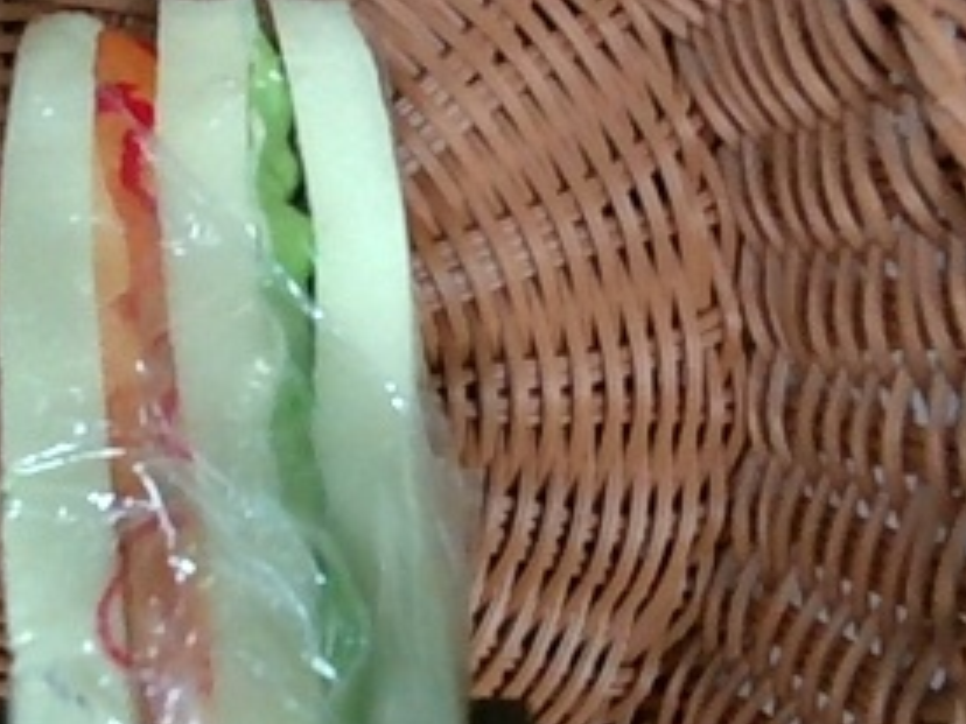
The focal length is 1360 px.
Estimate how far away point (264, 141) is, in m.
0.165
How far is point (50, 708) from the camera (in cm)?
13.9
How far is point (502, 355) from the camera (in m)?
0.215
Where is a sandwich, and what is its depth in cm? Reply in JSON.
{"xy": [229, 494], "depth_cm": 14.9}
